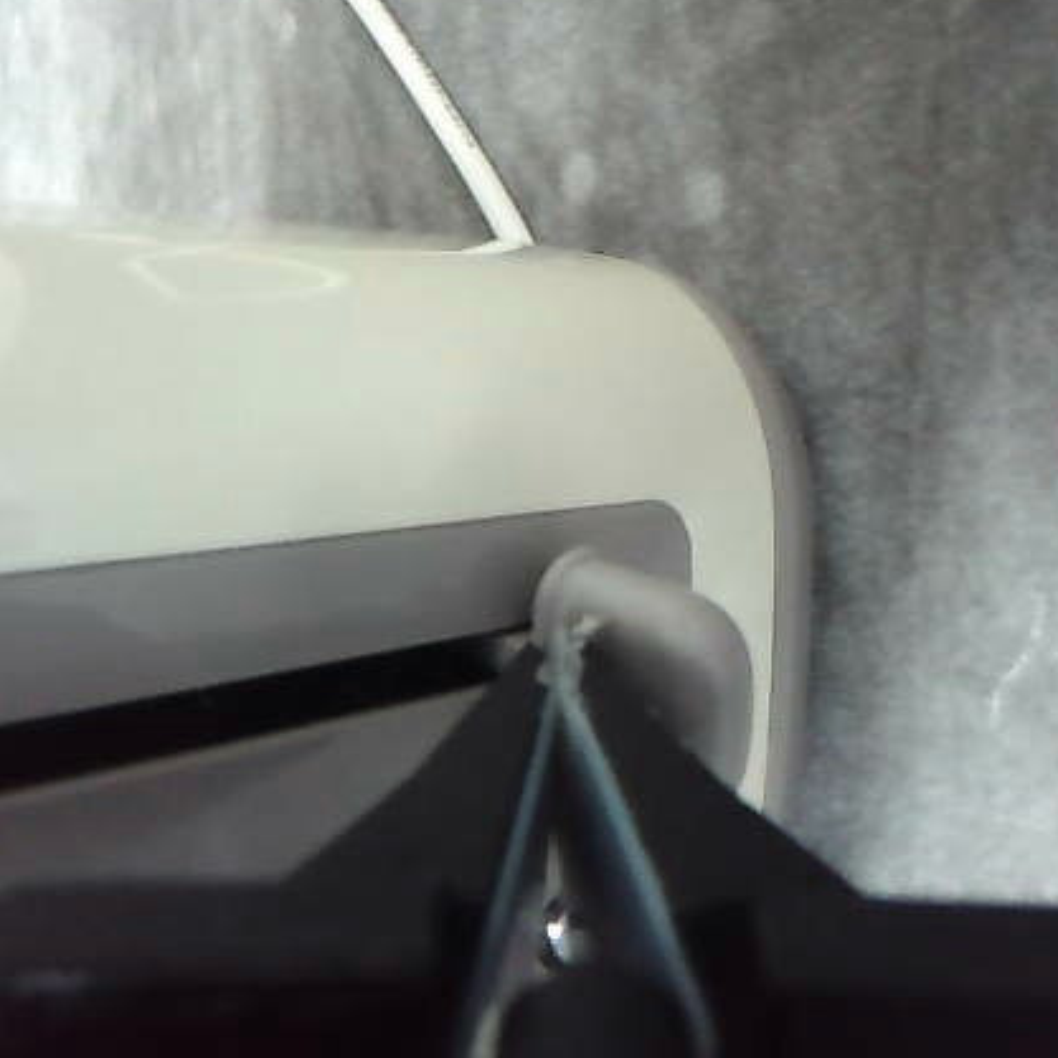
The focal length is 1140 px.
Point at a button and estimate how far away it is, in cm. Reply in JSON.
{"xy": [627, 612], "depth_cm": 13.4}
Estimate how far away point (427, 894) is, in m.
0.063
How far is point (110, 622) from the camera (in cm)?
10.7
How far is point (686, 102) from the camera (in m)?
0.203
